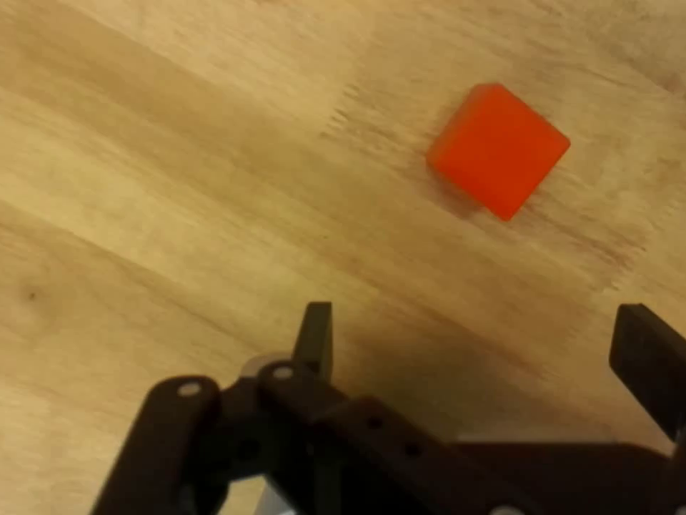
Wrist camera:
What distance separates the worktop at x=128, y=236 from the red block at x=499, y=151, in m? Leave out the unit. 0.144
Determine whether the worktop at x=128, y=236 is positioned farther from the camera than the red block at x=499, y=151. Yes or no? Yes.
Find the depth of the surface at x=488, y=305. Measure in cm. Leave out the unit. 21.4
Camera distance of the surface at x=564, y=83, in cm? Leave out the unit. 18.6
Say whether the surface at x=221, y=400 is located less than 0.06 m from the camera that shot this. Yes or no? No.
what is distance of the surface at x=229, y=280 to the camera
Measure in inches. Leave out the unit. 8.5
